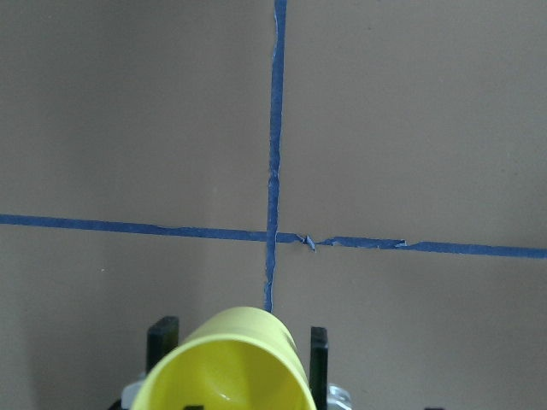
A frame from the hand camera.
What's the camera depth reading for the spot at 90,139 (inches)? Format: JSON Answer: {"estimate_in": 14.2}
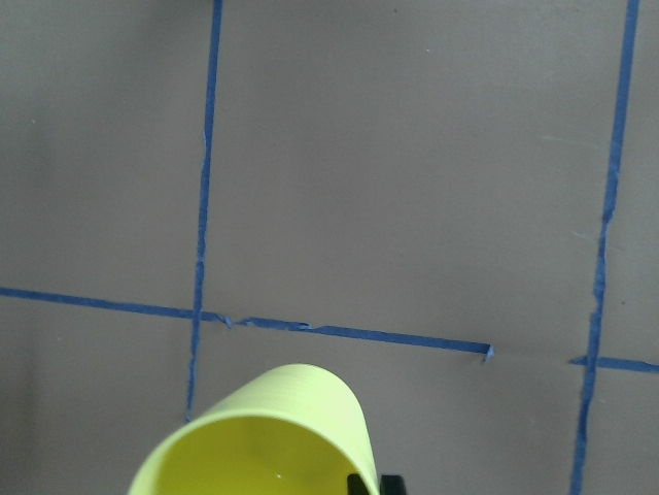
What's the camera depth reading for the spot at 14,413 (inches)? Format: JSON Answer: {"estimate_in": 21.8}
